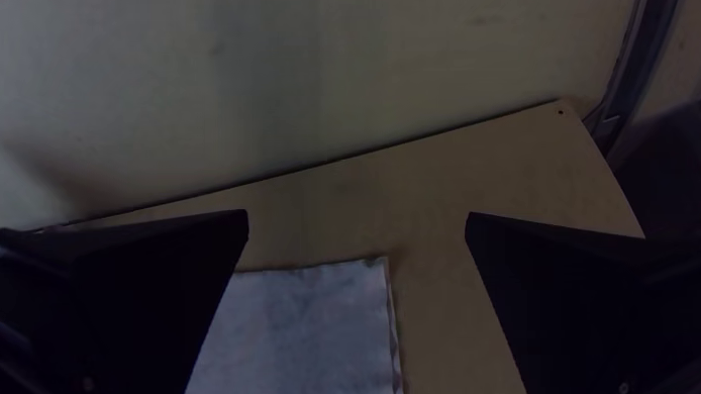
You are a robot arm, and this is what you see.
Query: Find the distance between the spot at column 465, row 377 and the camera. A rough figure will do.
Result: 28 cm
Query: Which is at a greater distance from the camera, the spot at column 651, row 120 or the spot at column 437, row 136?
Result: the spot at column 651, row 120
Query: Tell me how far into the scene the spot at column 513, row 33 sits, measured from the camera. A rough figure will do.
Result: 30 cm
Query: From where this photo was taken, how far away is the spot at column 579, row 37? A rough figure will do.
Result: 31 cm
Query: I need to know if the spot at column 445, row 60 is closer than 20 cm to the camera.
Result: nope
